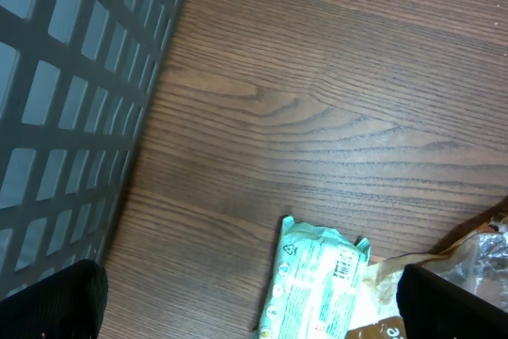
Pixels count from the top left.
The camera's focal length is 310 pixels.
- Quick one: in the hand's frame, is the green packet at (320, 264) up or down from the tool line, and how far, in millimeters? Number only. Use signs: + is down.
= 113
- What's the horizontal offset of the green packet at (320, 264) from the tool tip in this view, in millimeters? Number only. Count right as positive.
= 62
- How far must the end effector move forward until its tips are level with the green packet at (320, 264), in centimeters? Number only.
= 12.6
